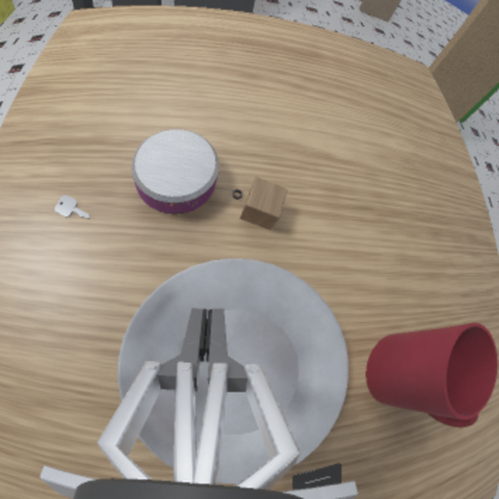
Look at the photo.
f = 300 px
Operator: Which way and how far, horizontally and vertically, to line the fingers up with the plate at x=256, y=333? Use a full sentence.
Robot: To line the gripper up with the plate, it should move 3.7cm to the right and 7.9cm down.
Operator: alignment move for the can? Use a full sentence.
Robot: Depth aside, aligning with the can needs a move of 3.8cm to the left and 5.4cm up.
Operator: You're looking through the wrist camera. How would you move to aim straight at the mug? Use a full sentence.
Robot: To center the mug on the tool axis, the gripper moves 16.6cm to the right and 6.4cm down.
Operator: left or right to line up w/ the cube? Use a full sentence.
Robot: From the hand's current position, the cube is to the right.
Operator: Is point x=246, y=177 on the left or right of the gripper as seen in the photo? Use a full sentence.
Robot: Compared with the jaws, point x=246, y=177 is off to the right.
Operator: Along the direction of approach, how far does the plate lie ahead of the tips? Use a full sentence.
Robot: Along where the gripper points, the separation between its tips and the plate is 7.0cm.
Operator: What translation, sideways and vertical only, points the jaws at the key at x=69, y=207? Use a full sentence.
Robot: Aligning the claw with the key at x=69, y=207 in the gripper frame takes 15.1cm to the left and 2.3cm up.
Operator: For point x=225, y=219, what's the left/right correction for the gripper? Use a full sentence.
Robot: The sideways correction needed to align the end effector with point x=225, y=219 is 0.9cm to the right.
